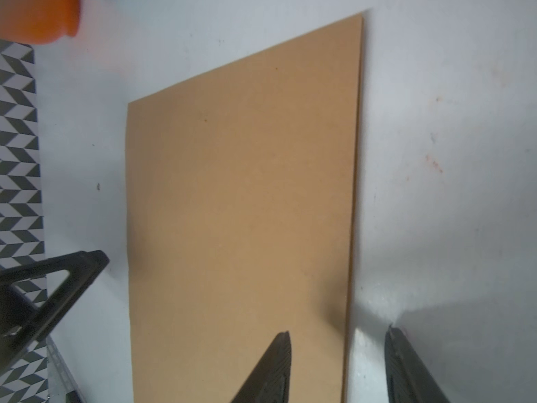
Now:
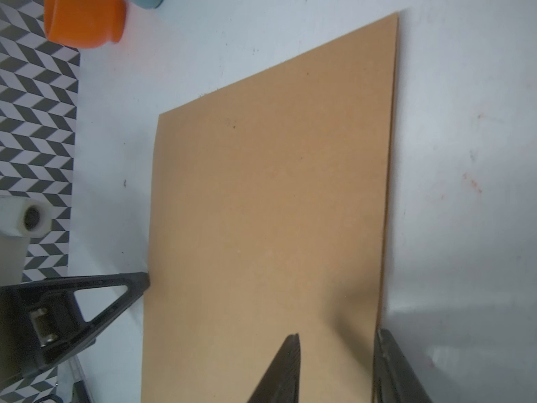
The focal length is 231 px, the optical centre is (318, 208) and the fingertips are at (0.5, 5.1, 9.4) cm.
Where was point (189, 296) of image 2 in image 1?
[175, 294]
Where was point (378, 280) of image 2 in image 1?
[347, 274]
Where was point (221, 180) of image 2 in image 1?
[197, 178]
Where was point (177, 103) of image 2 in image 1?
[146, 92]
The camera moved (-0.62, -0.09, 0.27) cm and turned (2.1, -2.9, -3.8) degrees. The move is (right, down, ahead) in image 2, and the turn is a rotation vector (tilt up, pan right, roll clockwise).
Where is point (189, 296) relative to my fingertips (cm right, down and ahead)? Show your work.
Match in image 1: (175, 294)
Lens distortion: small
Corrected for the turn = (175, 294) rotated by (-2.1, 2.9, 3.8) degrees = (183, 292)
Disparity in x = 183 - 189 = -6 px, too small to triangulate
Estimated depth ≈ 18.1 cm
Right of the camera ≈ -10.2 cm
Down from the camera ≈ 6.5 cm
Offset = (right, down, depth) - fingertips = (-10.2, 6.5, 18.1) - (0.5, 5.1, 9.4) = (-10.7, 1.4, 8.7) cm
Between the fingers? no
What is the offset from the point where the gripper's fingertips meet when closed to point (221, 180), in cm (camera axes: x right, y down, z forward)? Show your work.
Match in image 1: (197, 178)
Lens distortion: small
Corrected for the turn = (197, 178) rotated by (-2.1, 2.9, 3.8) degrees = (214, 180)
Disparity in x = 214 - 221 = -7 px, too small to triangulate
Estimated depth ≈ 16.1 cm
Right of the camera ≈ -6.8 cm
Down from the camera ≈ -1.8 cm
Offset = (right, down, depth) - fingertips = (-6.8, -1.8, 16.1) - (0.5, 5.1, 9.4) = (-7.3, -6.9, 6.7) cm
Between the fingers? no
